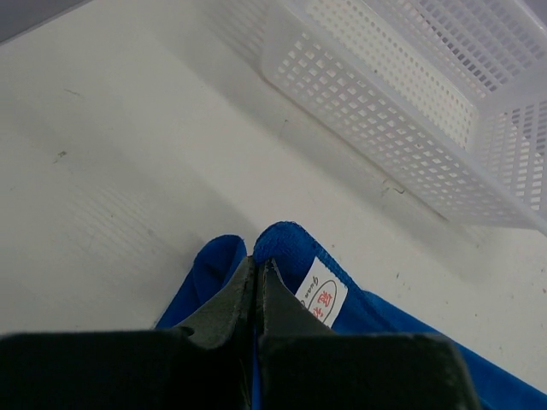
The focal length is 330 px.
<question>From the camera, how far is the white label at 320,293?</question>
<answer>It's 14.5 cm away.</answer>
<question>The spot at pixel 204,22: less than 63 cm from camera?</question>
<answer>yes</answer>
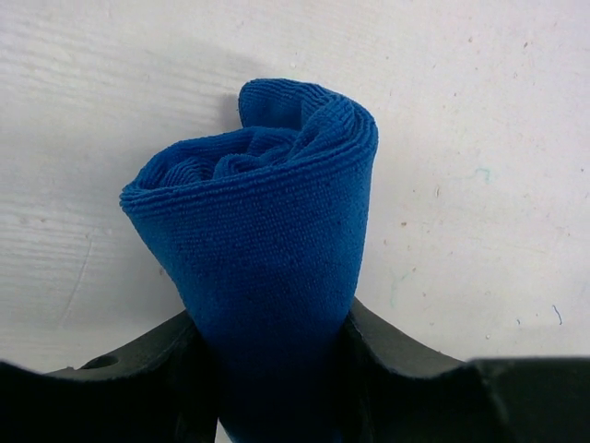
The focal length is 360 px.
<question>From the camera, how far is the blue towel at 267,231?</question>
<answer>It's 7.8 cm away.</answer>
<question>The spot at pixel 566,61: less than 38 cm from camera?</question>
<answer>yes</answer>
